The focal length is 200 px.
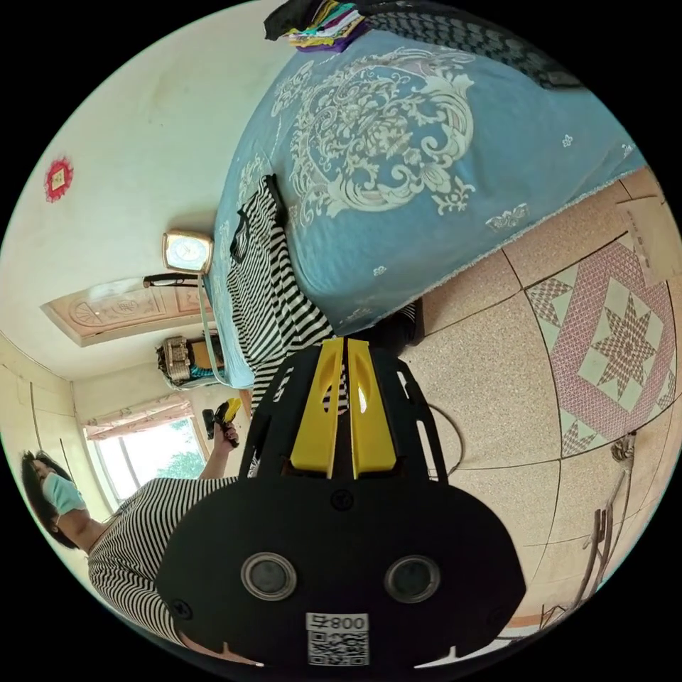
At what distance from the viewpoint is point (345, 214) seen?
19.3 centimetres

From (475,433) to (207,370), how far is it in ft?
7.984

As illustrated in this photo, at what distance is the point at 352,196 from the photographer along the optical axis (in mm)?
180

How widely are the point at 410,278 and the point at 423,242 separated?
103mm

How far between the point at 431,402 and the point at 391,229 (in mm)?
614

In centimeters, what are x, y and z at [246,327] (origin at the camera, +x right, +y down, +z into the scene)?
(-28.9, -5.4, 55.1)

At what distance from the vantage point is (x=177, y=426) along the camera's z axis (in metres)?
2.019

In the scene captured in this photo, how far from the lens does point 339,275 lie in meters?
0.252

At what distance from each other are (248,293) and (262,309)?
116mm

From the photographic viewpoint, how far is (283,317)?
34.0 cm

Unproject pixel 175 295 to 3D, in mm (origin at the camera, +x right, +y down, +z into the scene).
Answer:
(-1380, -418, 1263)

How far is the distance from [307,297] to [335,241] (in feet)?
0.364

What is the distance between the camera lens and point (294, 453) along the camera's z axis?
6.1 cm

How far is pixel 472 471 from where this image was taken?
1.782 ft

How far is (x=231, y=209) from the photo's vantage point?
561 mm

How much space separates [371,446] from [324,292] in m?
0.254

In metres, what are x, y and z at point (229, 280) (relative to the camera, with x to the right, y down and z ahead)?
(-0.415, -0.236, 0.633)

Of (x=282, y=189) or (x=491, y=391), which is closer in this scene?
(x=282, y=189)

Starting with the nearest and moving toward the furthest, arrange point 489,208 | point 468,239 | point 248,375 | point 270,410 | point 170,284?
point 270,410 → point 489,208 → point 468,239 → point 248,375 → point 170,284

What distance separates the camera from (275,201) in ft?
0.990

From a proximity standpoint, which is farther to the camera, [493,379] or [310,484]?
[493,379]

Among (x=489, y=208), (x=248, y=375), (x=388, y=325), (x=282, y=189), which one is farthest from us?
(x=248, y=375)

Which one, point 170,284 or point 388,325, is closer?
point 388,325
